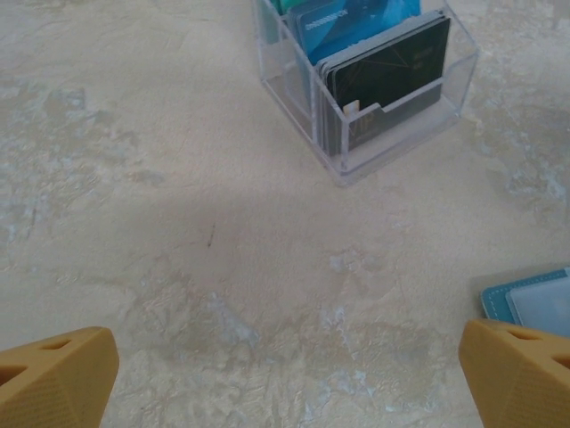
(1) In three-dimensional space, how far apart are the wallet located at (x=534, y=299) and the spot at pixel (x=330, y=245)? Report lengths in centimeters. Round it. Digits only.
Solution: 11
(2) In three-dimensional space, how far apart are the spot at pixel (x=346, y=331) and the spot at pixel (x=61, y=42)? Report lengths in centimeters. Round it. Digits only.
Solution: 27
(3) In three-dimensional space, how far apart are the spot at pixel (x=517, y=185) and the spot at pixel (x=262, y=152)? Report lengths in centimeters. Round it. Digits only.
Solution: 17
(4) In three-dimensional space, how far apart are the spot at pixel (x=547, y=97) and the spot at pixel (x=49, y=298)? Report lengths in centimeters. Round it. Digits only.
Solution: 35
